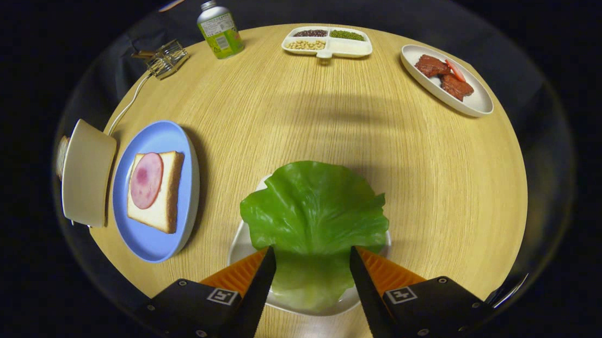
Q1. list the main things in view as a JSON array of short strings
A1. ["lettuce leaf", "white dish under the lettuce", "blue plate", "slice of bread", "round pink meat slice", "white divided tray with small beans or grains", "white dish with reddish-brown pieces of food", "green and silver can or bottle", "cream-coloured container", "wire basket", "table", "gripper fingers"]

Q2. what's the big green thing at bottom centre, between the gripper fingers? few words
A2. a lettuce leaf

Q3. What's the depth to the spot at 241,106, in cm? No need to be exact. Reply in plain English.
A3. I'd say 22 cm.

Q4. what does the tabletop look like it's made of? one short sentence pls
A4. It looks like light-coloured wood or a wood-grain laminate.

